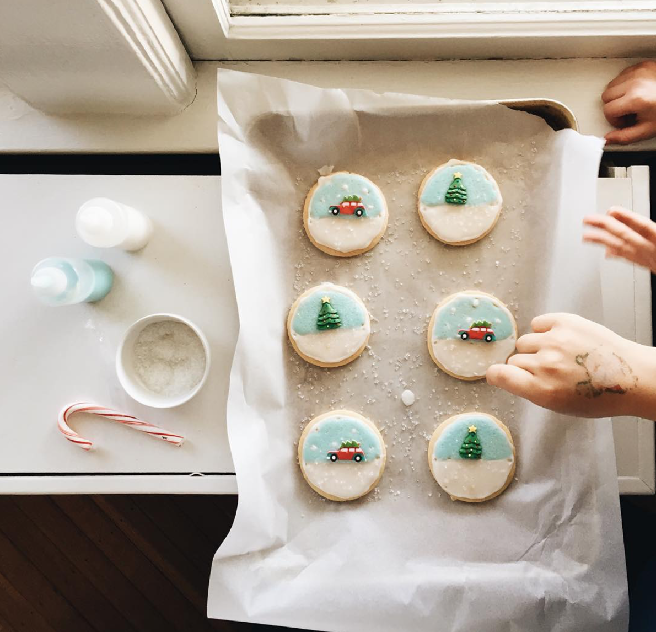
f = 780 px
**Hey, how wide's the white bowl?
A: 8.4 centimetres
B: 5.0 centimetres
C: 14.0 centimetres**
A

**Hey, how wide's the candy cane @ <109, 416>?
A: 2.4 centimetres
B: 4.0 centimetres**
B

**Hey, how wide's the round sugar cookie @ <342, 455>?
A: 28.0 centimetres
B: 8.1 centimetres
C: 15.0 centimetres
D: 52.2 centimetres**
B

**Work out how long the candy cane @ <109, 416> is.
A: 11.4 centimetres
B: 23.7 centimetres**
A

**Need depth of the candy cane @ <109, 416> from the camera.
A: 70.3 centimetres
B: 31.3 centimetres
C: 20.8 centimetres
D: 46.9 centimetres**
A

